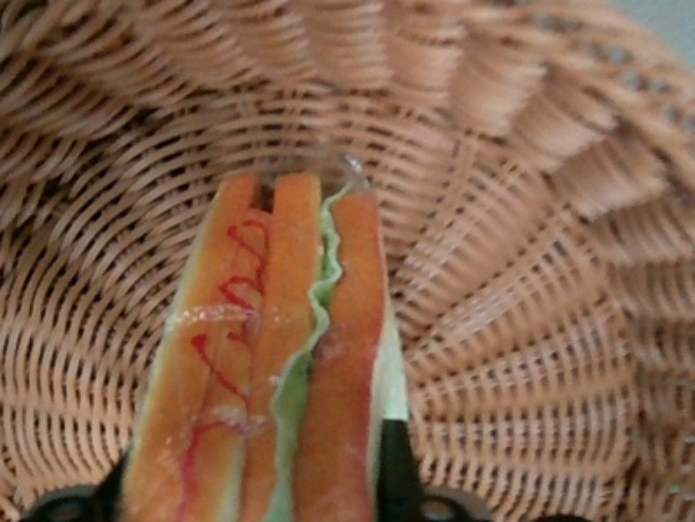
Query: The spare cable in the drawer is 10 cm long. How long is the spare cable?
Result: 10 cm
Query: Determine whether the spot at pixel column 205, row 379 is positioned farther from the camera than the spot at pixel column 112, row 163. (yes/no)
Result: no
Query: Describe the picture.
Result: A toy-like sandwich with orange-brown layers, a wavy green strip and red squiggles is held by a dark gripper over a woven wicker basket.
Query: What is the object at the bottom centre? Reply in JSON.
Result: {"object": "toy sandwich"}
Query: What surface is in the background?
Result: Woven wicker, tan in colour
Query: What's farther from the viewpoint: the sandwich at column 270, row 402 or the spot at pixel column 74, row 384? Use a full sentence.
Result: As for the sandwich at column 270, row 402 and the spot at pixel column 74, row 384, the farther away is the spot at pixel column 74, row 384.
